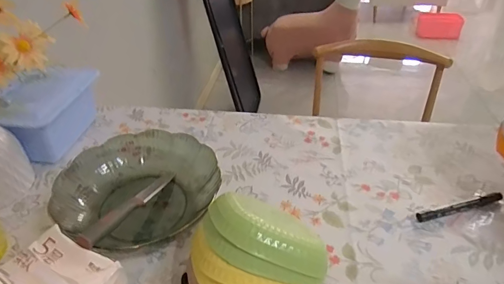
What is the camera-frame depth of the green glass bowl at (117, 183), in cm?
57.7
